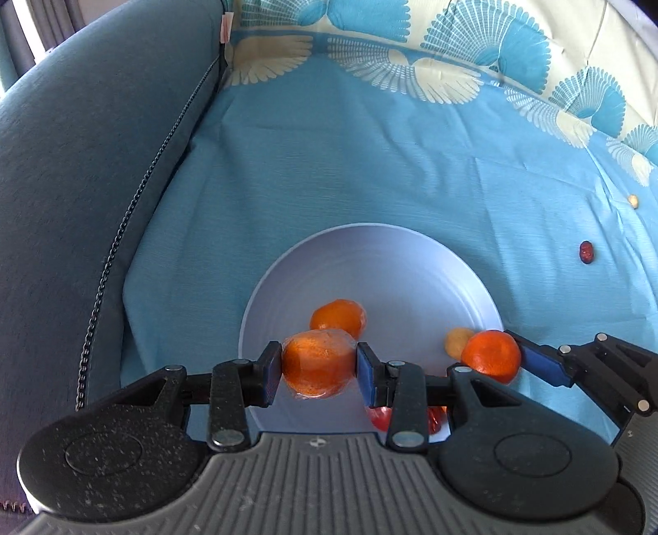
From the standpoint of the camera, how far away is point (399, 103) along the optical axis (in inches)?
14.10

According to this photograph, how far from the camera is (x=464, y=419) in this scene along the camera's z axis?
0.065 meters

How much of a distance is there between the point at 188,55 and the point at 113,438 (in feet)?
1.265

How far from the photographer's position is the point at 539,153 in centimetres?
34.7

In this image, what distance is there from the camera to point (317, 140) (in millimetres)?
312

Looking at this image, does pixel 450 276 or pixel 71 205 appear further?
pixel 450 276

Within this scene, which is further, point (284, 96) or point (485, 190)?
point (284, 96)

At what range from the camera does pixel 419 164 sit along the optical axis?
310 millimetres

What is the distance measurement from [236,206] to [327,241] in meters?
0.095

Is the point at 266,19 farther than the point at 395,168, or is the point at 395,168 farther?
the point at 266,19

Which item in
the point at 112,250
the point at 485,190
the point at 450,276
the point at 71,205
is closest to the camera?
the point at 71,205

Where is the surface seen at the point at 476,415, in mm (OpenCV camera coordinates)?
(38, 34, 61)

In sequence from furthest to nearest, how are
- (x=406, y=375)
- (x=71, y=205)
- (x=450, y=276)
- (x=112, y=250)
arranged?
(x=450, y=276), (x=112, y=250), (x=71, y=205), (x=406, y=375)

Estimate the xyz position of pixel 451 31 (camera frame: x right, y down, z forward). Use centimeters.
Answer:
(21.4, -39.6, 34.6)

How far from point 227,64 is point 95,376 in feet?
1.462

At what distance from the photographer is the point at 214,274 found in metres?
0.232

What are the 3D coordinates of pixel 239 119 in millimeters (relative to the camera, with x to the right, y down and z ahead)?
(-96, -183, 322)

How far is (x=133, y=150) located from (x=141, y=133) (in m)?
0.020

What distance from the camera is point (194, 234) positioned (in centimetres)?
24.8

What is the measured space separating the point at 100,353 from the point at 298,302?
0.151 metres

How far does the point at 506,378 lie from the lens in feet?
0.457

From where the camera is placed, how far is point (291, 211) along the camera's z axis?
0.875 ft

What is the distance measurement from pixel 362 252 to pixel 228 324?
4.53 inches
